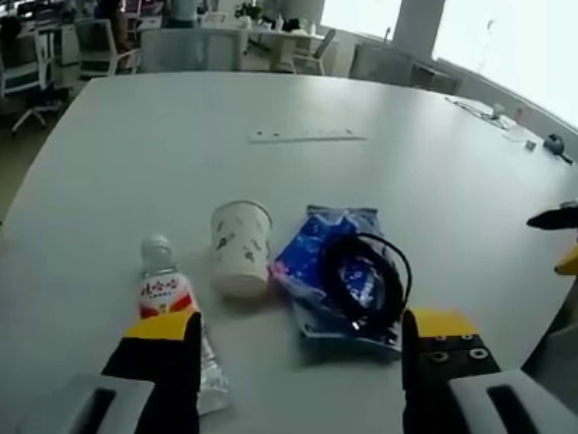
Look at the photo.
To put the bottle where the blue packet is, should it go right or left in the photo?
Right
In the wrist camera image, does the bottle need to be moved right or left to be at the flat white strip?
Right
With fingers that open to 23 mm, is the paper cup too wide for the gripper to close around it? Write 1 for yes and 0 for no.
1
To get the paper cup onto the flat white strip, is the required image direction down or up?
Up
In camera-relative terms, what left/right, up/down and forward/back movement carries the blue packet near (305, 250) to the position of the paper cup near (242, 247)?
Left by 57 mm / up by 17 mm / back by 69 mm
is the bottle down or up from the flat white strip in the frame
Down
